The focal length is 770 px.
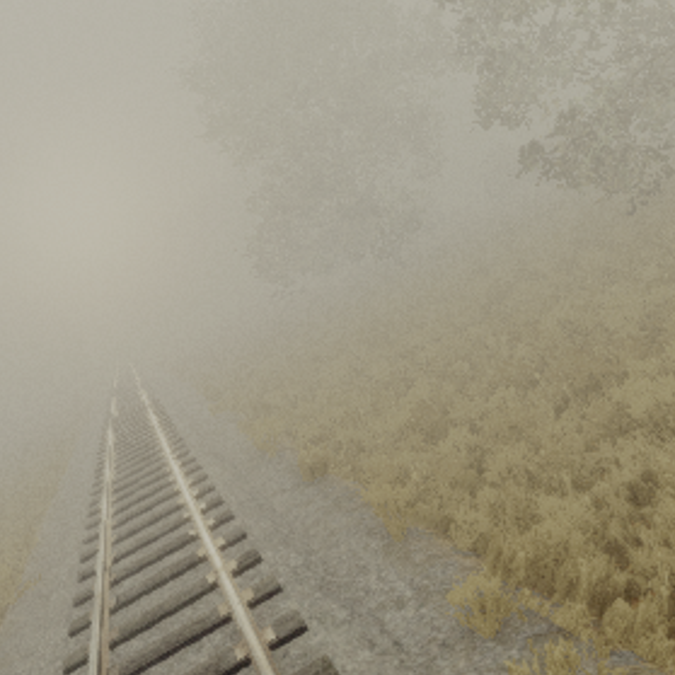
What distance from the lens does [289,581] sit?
855 cm

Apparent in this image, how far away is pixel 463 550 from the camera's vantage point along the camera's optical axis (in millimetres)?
8406

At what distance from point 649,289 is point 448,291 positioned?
10.6 meters

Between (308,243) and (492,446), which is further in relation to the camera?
(308,243)

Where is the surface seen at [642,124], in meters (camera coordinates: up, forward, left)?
(6.59, 24.42, -9.01)

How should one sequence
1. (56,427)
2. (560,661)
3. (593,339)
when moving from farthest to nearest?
1. (56,427)
2. (593,339)
3. (560,661)

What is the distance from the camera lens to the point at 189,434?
20.2 m

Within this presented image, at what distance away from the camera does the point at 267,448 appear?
14.6 m

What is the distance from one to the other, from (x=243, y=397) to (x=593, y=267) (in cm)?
982

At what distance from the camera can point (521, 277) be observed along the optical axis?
21455 millimetres

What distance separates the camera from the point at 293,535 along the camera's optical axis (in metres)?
10.1

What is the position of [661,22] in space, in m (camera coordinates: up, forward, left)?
(9.89, 24.69, -9.88)

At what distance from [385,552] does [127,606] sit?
3.62 meters

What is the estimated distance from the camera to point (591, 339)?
535 inches

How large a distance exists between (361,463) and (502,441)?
268 centimetres

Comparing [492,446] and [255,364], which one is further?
[255,364]

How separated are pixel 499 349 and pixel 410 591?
854 cm

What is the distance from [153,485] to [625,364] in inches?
377

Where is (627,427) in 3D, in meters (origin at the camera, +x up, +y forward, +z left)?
(-0.93, 9.83, -3.23)

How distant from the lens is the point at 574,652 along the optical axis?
5586 mm

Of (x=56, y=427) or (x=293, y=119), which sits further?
(x=56, y=427)

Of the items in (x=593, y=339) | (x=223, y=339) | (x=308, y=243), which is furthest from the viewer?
(x=223, y=339)
